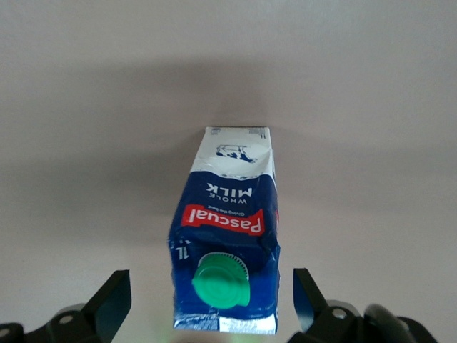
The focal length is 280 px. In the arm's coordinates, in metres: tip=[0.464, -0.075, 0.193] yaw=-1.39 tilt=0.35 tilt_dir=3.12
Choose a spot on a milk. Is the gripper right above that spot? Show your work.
Milk: at (228, 236)
Where the gripper would land: (212, 273)
Error right in the image ≈ 0.009 m
Error up in the image ≈ 0.016 m
Image right, in the arm's axes = (cos(yaw), sin(yaw)) = (cos(-1.39), sin(-1.39)) = (0.180, -0.984)
Image up, in the arm's axes = (-sin(yaw), cos(yaw)) = (0.984, 0.180)
Move = error right * image right + error up * image up = 0.009 * (0.180, -0.984) + 0.016 * (0.984, 0.180) = (0.017, -0.006) m
Goal = tip + move = (0.464, -0.075) + (0.017, -0.006) = (0.481, -0.081) m
Distance to move = sqrt(0.017^2 + (-0.006)^2) = 0.018 m
Lined up (within 0.02 m)? 0.018 < 0.02, so yes
